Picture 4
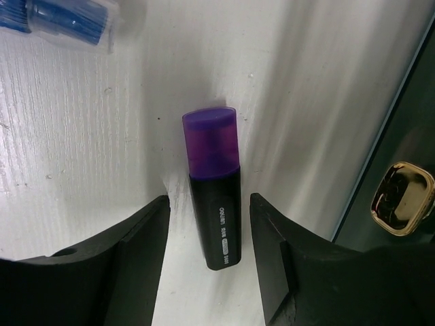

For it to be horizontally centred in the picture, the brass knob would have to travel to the left.
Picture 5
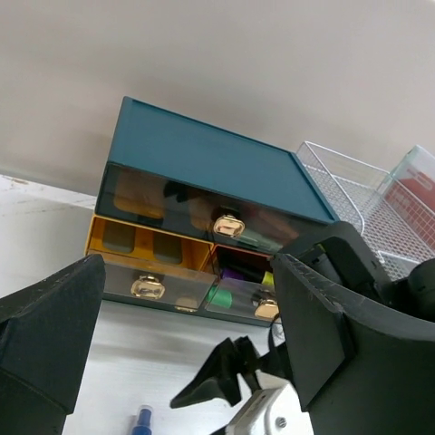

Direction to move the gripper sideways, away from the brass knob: right.
